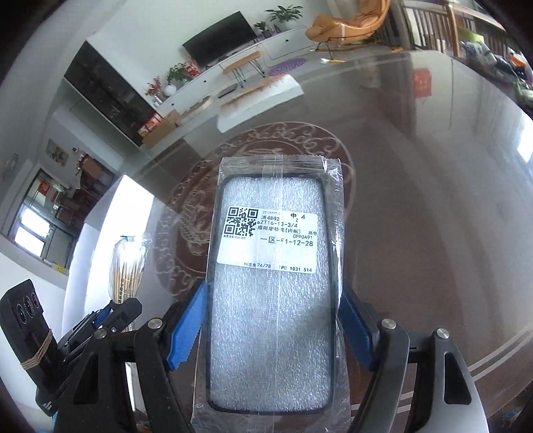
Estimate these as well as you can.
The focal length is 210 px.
<question>How much is the width of the QR label at column 241, row 220 (centimeters)? No need to be exact.</question>
<answer>2 centimeters</answer>
<question>Estimate how far from the lens the QR label at column 241, row 220 is.
(A) 4 centimeters
(B) 7 centimeters
(C) 23 centimeters
(D) 13 centimeters</question>
<answer>D</answer>
